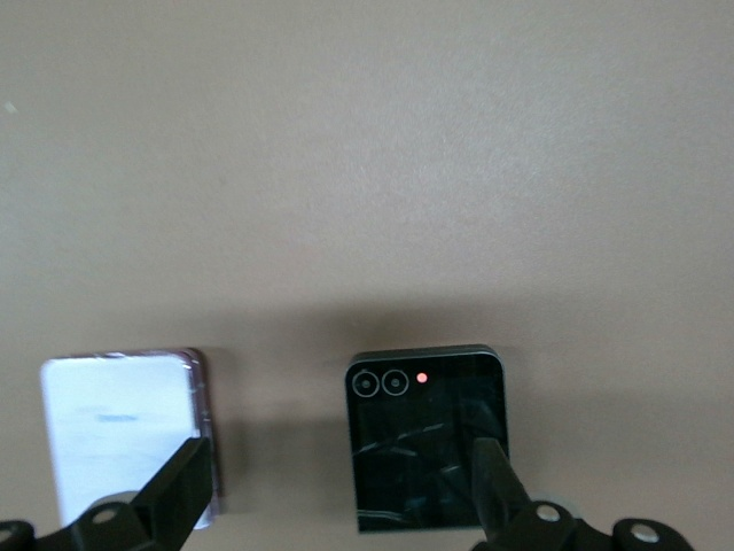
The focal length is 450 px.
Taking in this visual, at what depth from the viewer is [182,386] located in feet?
0.67

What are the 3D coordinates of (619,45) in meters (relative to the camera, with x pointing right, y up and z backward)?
(0.109, 0.103, -0.193)

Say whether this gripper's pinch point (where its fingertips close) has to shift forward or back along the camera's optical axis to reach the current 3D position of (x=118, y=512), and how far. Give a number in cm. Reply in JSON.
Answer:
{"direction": "back", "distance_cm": 5.9}

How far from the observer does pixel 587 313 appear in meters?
0.20

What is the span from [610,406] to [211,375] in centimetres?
19.3

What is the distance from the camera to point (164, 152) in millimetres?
212

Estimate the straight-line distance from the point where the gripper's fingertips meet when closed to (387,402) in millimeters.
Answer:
41

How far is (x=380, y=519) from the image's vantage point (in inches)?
8.12

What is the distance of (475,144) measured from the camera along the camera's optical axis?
0.20 meters

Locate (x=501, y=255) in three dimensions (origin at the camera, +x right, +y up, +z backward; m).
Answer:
(0.060, 0.012, -0.205)

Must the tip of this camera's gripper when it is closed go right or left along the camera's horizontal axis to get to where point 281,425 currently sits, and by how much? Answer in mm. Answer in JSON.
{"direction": "left", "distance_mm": 34}

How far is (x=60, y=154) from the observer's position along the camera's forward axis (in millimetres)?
216

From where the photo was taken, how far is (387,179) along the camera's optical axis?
0.20 meters

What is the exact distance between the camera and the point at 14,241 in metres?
0.22

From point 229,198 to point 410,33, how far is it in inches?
4.40

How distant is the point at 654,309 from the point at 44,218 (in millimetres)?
296

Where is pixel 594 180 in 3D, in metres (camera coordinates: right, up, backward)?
(0.101, 0.045, -0.199)

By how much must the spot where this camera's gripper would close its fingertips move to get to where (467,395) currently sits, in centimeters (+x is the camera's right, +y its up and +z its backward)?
(5.4, 1.1, -3.6)

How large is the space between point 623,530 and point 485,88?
17.4 cm

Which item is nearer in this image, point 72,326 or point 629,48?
point 629,48

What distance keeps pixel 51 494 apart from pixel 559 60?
33.2cm

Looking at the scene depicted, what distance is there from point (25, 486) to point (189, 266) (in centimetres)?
15.1

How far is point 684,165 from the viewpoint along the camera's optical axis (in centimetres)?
19.5

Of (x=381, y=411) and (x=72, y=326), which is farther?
(x=72, y=326)
